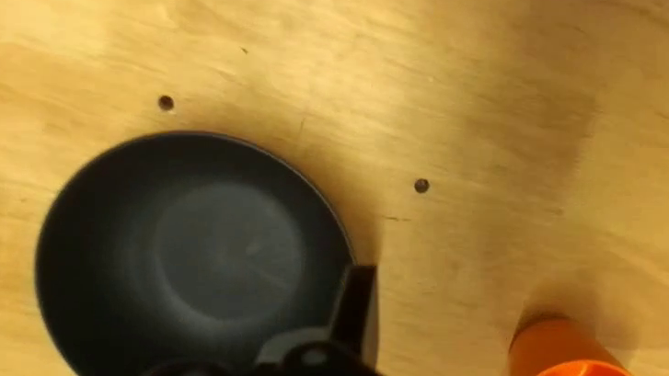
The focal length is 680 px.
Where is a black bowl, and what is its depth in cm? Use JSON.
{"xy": [194, 249], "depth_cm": 42.8}
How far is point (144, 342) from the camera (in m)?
0.43
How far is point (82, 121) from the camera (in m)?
0.41
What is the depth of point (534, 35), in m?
0.40
